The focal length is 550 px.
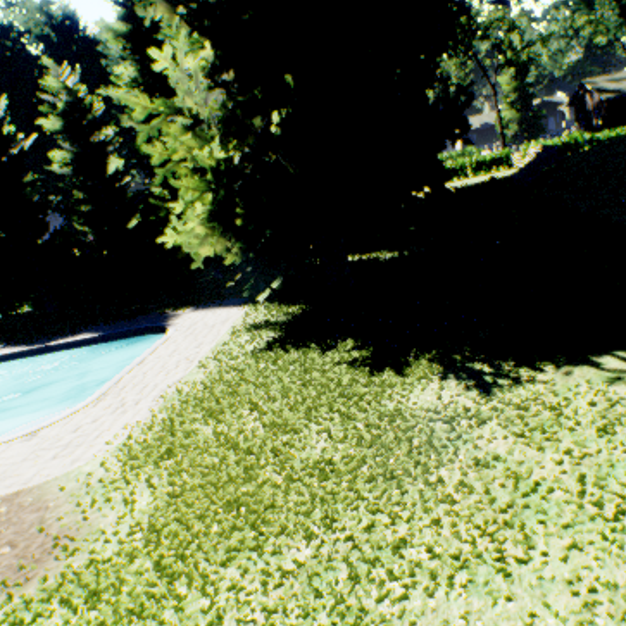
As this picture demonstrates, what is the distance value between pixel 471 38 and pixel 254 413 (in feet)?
220

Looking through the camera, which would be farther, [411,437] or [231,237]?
[231,237]

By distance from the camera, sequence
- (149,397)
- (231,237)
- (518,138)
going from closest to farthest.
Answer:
(149,397) → (231,237) → (518,138)

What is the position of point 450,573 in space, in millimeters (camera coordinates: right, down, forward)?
(1604, 3024, 6139)

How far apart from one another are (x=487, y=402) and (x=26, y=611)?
782cm

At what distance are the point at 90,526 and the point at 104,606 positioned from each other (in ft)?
7.37

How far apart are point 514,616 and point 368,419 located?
492 cm

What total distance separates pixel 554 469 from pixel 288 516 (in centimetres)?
383

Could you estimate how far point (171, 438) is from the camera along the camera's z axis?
11.7 meters

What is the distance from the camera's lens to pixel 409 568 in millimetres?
6310

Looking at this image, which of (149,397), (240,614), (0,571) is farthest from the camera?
(149,397)

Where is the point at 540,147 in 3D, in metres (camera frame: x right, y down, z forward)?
(18.13, -12.92, 43.77)

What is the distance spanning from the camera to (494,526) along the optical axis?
6.72m

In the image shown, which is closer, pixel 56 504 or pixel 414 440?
pixel 414 440

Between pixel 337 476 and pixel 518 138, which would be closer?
pixel 337 476

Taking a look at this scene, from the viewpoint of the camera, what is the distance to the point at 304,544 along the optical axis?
7292mm

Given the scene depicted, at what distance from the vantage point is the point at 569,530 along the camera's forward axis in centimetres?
634

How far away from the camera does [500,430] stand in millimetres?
8864

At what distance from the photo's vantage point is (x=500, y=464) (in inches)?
313

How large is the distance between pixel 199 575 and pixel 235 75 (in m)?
14.4

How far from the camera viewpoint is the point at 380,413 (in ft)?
34.3

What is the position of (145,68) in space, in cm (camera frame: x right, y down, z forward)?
(-793, -1160, 2754)

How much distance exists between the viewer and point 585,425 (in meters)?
8.35
